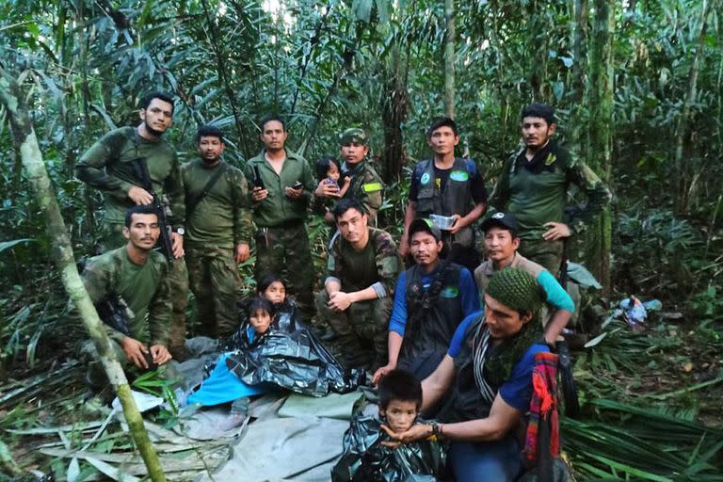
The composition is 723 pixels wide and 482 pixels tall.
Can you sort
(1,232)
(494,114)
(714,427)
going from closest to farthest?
(714,427), (1,232), (494,114)

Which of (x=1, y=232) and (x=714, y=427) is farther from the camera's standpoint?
(x=1, y=232)

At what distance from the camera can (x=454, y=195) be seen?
14.6 feet

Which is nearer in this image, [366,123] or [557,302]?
[557,302]

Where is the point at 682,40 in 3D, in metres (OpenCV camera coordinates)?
(4.00, -2.50, 6.99)

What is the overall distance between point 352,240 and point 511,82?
3.93 metres

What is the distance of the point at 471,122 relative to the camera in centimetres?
810

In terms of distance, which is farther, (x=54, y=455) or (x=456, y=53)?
(x=456, y=53)

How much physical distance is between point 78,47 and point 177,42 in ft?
3.28

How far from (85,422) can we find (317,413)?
1512mm

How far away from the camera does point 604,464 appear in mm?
2961

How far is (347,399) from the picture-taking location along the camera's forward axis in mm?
3777

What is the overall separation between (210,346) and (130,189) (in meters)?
1.56

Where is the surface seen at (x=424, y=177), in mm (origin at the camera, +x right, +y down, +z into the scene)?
(504, -512, 4523)

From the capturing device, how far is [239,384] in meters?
3.85

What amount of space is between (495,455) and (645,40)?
664cm

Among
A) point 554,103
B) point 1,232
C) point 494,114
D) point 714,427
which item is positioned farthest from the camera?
point 494,114

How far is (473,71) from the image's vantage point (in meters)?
7.65

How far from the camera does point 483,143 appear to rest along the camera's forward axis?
6766 millimetres

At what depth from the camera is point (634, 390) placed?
13.2 ft

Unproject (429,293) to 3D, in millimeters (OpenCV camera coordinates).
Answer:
(458, 351, 3770)

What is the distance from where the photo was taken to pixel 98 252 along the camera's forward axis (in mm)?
5344

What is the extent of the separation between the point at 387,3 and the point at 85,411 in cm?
321
